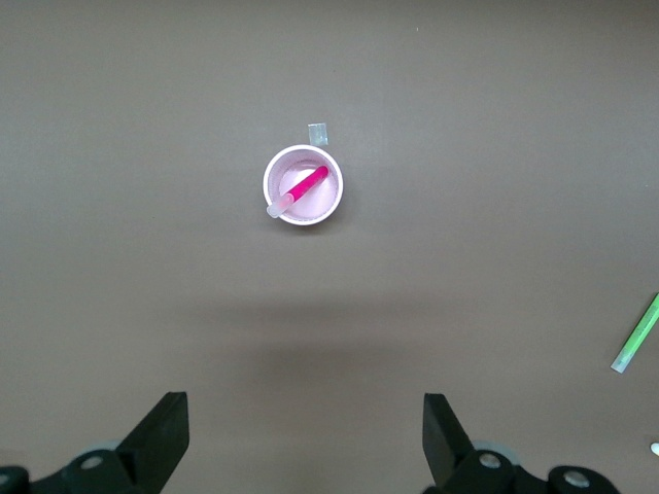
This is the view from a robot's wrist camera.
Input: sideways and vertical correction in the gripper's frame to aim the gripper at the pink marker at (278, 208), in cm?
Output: It's 5.1 cm to the left and 8.5 cm up.
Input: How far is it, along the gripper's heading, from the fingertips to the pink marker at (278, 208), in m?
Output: 0.290 m from the fingertips.
